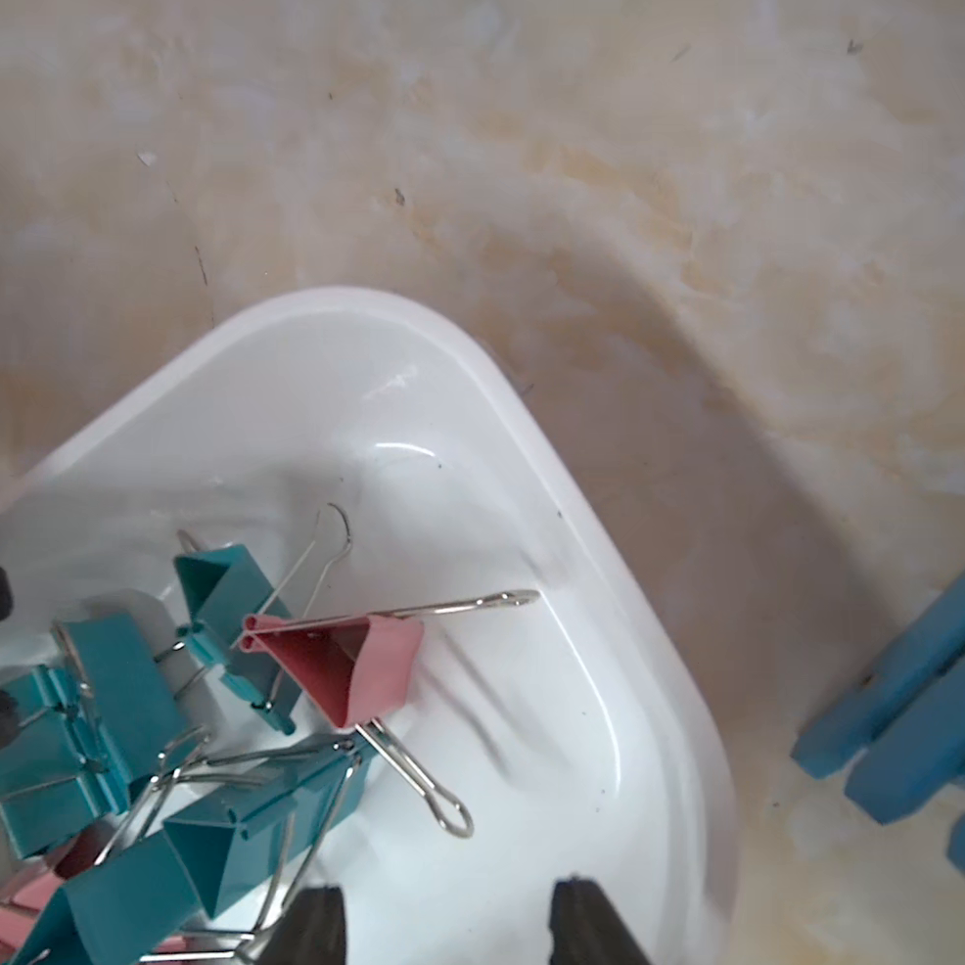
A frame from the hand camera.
1. Suppose a toy car drives from the teal clip seen at (220,577) straight to the photo's right side. Does it have to cross the middle of the photo?
Yes.
2. If an object sitting exactly at the photo's centre swapped places with the teal clip seen at (220,577), which way would the teal clip seen at (220,577) move, left or right?
Right.
